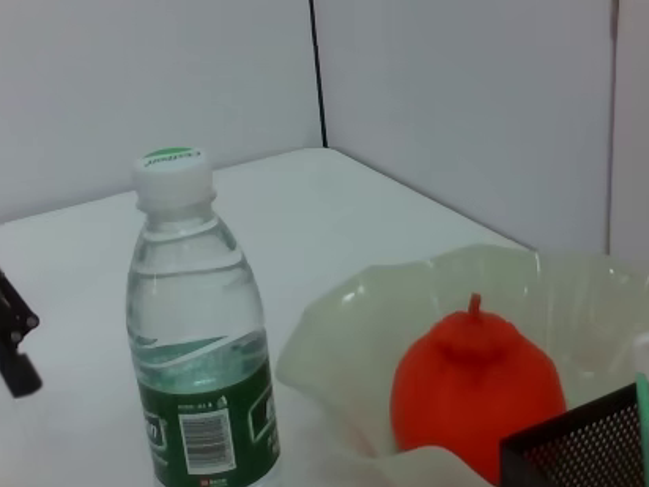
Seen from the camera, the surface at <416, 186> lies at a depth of 818 millimeters.
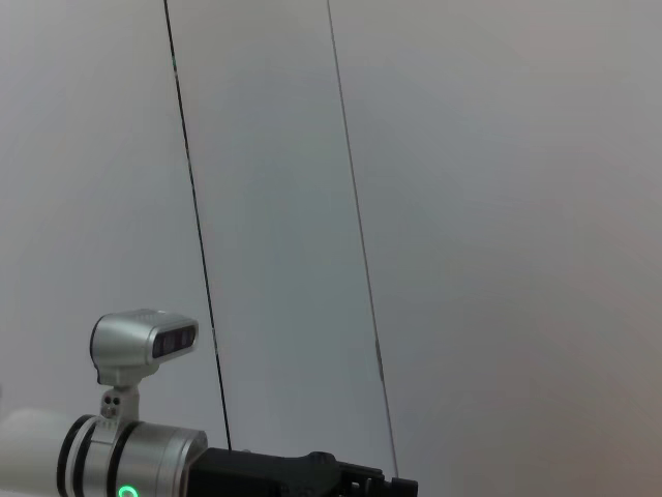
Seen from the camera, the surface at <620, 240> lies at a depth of 498 millimeters.
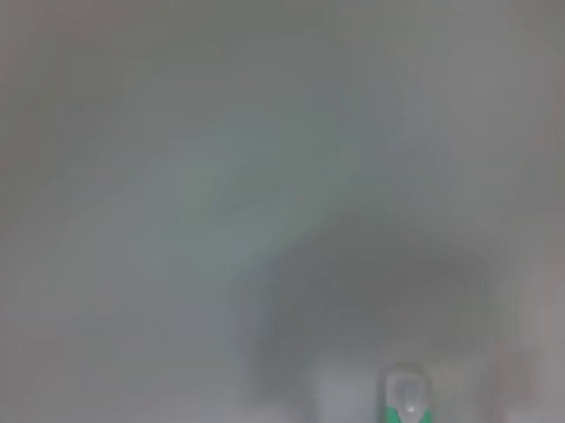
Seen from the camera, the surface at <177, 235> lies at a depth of 199 millimeters.
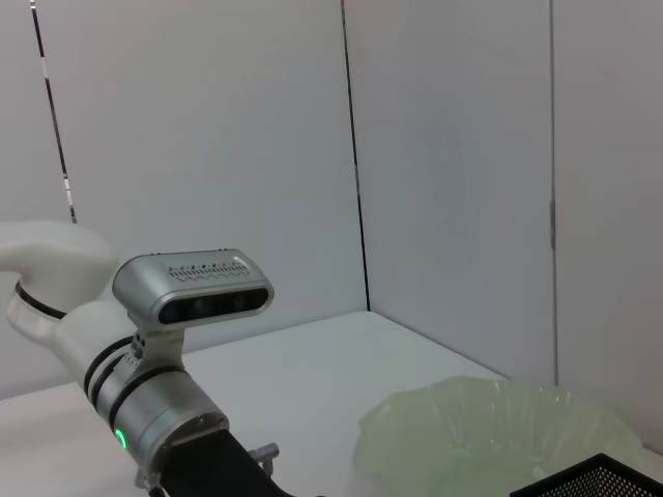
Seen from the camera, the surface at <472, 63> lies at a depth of 672 millimeters.
